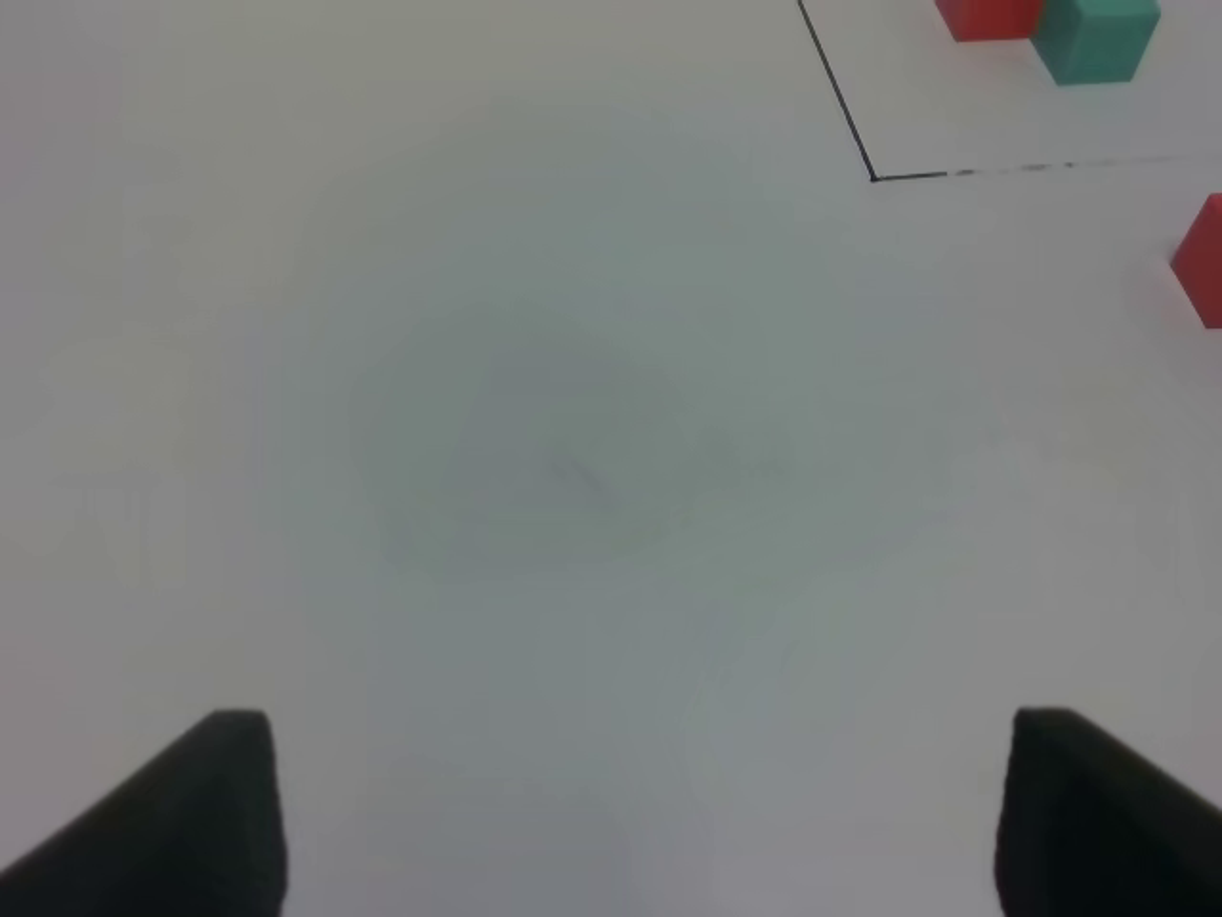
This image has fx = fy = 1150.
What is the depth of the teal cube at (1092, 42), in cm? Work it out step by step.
Real size: about 5.3 cm
Opposite edges: (1033, 42), (1148, 42)
Size in pixels = 1148 - 1033 = 115 px
Distance = focal length * real size / size in pixels = 1150 * 5.3 / 115 = 53.0 cm
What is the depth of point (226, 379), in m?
0.44
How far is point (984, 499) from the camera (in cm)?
41.6
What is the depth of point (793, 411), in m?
0.44
